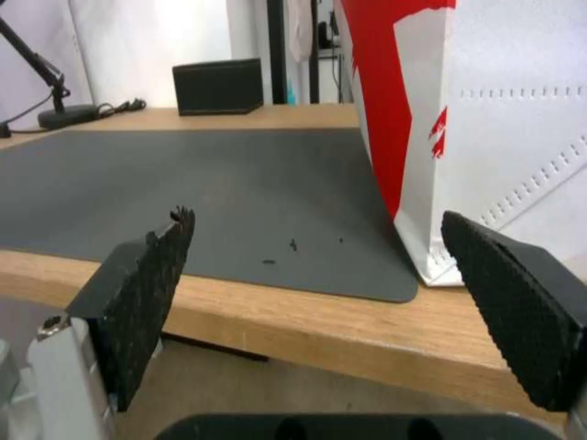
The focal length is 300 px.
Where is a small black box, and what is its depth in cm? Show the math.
Position in the image: (223, 87)
Opposite edges: (176, 92), (262, 84)
Size in pixels = √((262 − 176)² + (92 − 84)²) = 86 px
True size ≈ 22.8 cm
Distance = focal length × true size / size in pixels = 300 × 22.8 / 86 = 79.5 cm
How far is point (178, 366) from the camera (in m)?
1.30
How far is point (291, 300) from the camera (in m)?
0.24
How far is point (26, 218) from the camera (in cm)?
37.7
